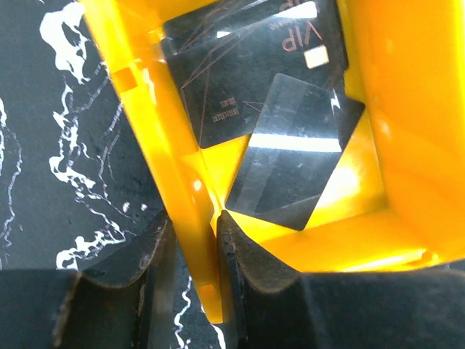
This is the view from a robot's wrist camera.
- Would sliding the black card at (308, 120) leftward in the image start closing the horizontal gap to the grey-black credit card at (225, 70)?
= yes
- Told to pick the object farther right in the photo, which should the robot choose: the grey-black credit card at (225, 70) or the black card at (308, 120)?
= the black card
